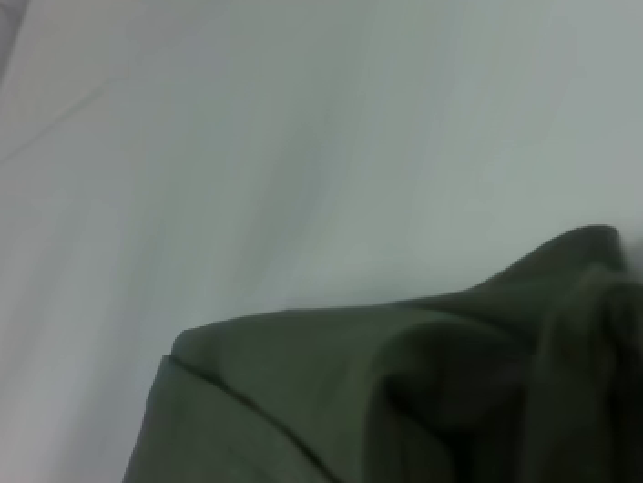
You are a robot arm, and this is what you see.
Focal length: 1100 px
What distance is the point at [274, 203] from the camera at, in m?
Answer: 0.473 meters
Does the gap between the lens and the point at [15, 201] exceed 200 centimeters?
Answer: nope
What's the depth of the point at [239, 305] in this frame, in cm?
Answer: 45.9 centimeters
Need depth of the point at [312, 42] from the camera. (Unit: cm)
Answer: 51.0 centimeters
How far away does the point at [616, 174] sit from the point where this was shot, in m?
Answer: 0.307 meters
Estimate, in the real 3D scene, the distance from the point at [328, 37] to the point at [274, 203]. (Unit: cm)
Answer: 8.3 centimeters
